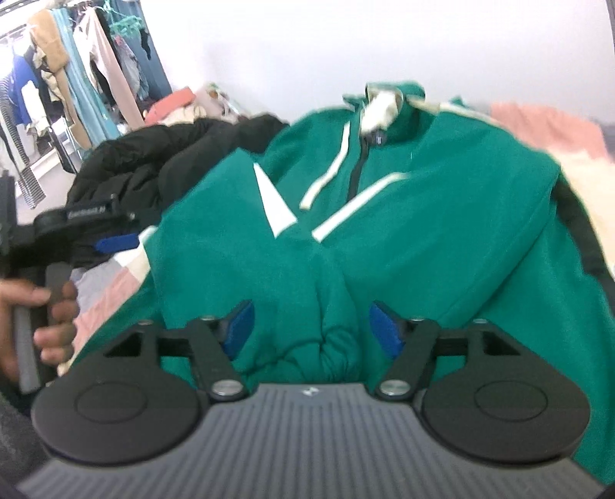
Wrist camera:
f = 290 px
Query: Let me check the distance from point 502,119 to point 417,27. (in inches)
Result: Best guess: 41.0 inches.
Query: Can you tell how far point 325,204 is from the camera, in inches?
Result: Looks like 14.2 inches.
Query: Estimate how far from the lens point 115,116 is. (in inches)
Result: 47.4 inches, roughly.
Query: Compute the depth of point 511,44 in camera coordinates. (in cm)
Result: About 83.2 centimetres.
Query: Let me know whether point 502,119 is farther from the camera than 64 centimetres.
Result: no
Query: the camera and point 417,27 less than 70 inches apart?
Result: yes
